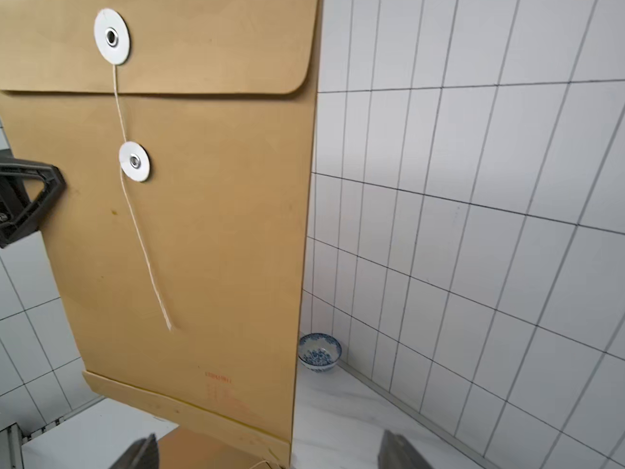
Q: how far ahead of the gripper tips is the small white washer seen at (132, 154) along its axis
Roughly is fine.
A: Still 163 millimetres.
Q: left/right + up/down from the gripper axis to the small white washer seen at (132, 154)
Roughly is fine.
A: 93 millimetres to the left and 58 millimetres up in the gripper's own frame.
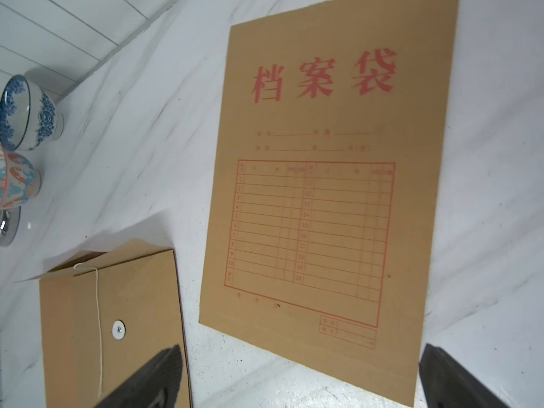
Q: how far ahead of the gripper tips is the small white washer seen at (119, 328) along its axis
Roughly is fine.
A: Still 194 millimetres.
